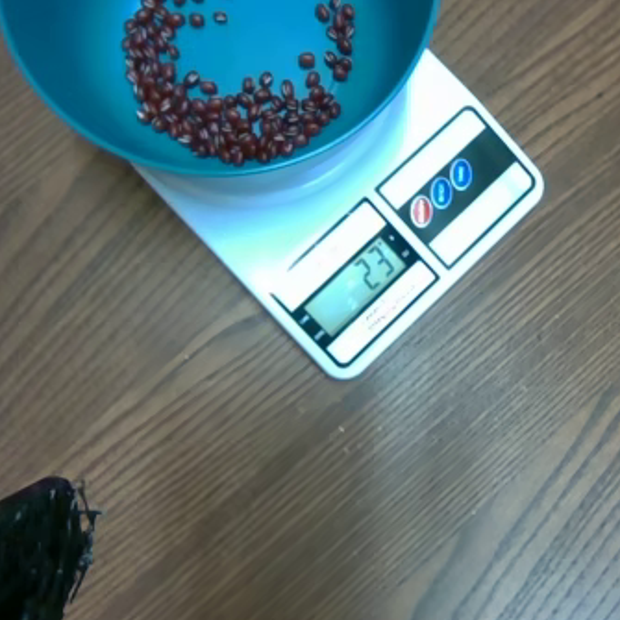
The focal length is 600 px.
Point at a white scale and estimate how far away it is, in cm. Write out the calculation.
Pixel: (347, 234)
Edge pixels: (238, 279), (455, 77)
Span in pixels = √((455 - 238)² + (279 - 77)²) = 296 px
True span ≈ 15.2 cm
Distance from the camera = focal length × true span / span in pixels = 600 × 15.2 / 296 = 30.8 cm
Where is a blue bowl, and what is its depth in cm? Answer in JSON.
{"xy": [67, 6], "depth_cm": 25.3}
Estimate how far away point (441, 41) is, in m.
0.336
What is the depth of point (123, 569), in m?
0.293
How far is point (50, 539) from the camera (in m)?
0.087
